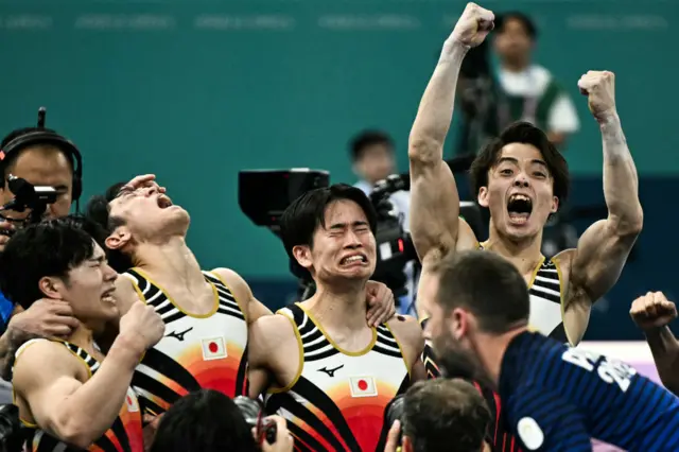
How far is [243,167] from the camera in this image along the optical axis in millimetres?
21297

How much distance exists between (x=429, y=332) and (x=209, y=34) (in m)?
13.9

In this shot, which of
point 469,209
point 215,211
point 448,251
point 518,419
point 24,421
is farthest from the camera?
point 215,211

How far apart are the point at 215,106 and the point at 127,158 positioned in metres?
0.85

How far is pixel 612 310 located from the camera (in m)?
20.9

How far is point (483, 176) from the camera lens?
416 inches

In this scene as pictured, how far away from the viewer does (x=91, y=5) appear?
21.3m

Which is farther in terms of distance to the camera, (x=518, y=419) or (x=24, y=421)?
(x=24, y=421)

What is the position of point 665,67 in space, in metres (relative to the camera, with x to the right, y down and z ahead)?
(2.65, -1.29, 21.53)

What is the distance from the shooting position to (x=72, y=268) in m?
8.84

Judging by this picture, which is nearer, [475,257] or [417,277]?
[475,257]

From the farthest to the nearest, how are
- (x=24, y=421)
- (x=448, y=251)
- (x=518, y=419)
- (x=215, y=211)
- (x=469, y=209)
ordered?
(x=215, y=211) → (x=469, y=209) → (x=448, y=251) → (x=24, y=421) → (x=518, y=419)

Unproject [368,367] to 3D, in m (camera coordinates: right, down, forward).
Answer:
(0.10, 0.50, 9.38)

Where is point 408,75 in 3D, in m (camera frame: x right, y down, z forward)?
(0.57, -1.22, 21.56)

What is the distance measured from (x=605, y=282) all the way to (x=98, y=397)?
9.38 feet

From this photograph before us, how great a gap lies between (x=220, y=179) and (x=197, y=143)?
0.34 m

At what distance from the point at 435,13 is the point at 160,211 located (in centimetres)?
1163

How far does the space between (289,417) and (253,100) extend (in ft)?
41.0

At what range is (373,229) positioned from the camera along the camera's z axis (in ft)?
32.5

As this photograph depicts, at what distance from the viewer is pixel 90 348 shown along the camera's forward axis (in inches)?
349

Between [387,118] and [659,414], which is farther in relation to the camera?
[387,118]

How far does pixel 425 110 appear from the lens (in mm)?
9953

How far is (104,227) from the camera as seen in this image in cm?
1095
